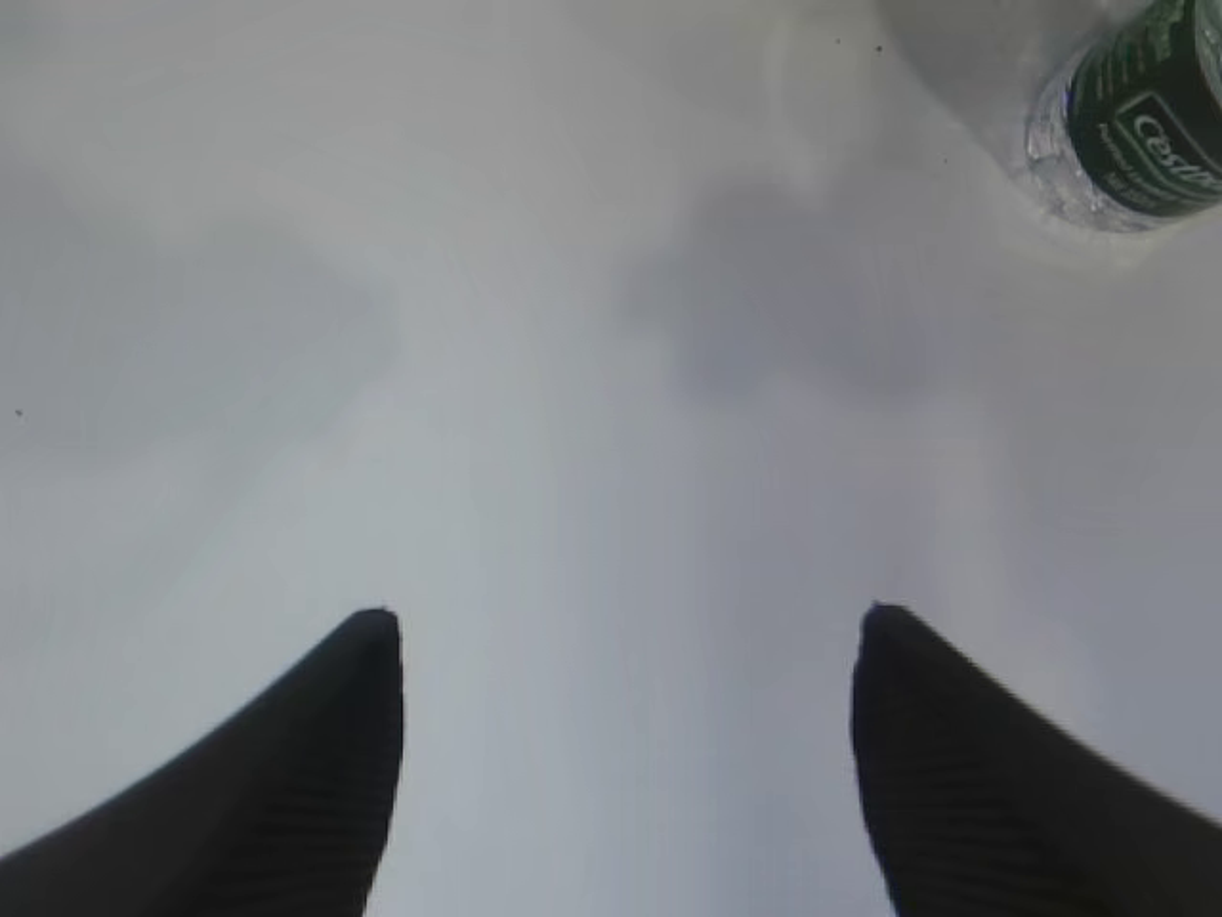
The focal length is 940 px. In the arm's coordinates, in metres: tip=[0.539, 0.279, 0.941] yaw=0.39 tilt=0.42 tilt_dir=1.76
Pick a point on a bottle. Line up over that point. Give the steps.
Bottle: pixel (1127, 125)
Spot straight below the gripper: (572, 554)
Error right in the picture ≈ 0.142 m
Error up in the picture ≈ 0.118 m
Picture right, in the arm's axes = (cos(yaw), sin(yaw)) = (cos(0.39), sin(0.39)) = (0.925, 0.380)
Picture up, in the arm's axes = (-sin(yaw), cos(yaw)) = (-0.380, 0.925)
Move = error right × picture right + error up × picture up = 0.142 × (0.925, 0.380) + 0.118 × (-0.380, 0.925) = (0.087, 0.163) m
Target = tip + move = (0.539, 0.279) + (0.087, 0.163) = (0.626, 0.442) m
Length of the move = √(0.087² + 0.163²) = 0.185 m
Lined up already (within 0.02 m)? 0.185 ≥ 0.02, so no
